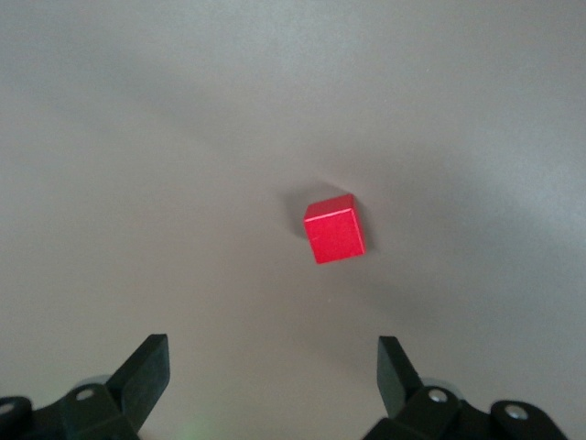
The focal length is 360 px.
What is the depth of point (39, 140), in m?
0.399
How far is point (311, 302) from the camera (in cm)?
41.8
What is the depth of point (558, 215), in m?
0.344
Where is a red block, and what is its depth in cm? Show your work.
Pixel: (330, 220)
Endpoints: (308, 236), (359, 223)
Size in the image = sqrt((359 - 308)^2 + (236 - 223)^2) = 53 px
Actual size: about 4.9 cm
Depth = focal length * actual size / size in the image = 360 * 4.9 / 53 = 33.3 cm
